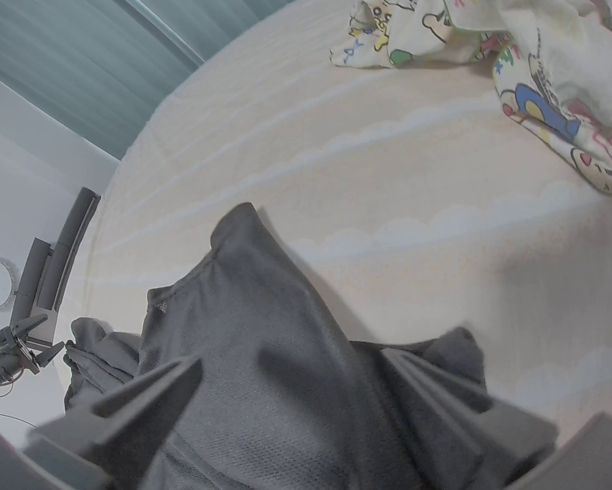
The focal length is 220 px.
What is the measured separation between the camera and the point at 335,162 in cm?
14.8

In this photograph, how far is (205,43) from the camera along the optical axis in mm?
992

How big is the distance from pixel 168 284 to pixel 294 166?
0.540 ft

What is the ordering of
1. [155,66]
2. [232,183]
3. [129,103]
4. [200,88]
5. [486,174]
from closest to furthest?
[486,174] → [232,183] → [200,88] → [155,66] → [129,103]

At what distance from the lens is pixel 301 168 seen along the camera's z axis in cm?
16.3

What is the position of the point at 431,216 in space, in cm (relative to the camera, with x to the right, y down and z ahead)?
(6.3, -1.4, 10.4)

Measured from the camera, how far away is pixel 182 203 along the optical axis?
0.810ft

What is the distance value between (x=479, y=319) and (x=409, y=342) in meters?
0.031

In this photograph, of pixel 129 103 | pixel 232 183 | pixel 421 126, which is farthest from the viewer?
pixel 129 103

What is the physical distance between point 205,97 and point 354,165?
0.506 m

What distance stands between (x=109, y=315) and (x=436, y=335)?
1.321ft

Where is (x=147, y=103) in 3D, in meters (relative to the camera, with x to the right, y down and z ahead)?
(-1.236, -1.136, 1.328)

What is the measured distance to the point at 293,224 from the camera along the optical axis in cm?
14.5

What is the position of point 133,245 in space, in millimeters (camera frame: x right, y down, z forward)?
(-271, 1, 294)

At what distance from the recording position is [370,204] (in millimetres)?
123

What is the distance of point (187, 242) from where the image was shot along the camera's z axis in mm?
204

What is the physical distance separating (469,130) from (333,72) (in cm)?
16.1

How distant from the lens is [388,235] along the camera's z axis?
0.111 metres

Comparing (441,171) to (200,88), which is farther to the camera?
(200,88)

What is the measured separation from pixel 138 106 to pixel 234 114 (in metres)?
1.888

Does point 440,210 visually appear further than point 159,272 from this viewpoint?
No

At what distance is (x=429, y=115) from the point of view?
12.5 centimetres

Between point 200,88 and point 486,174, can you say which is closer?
point 486,174
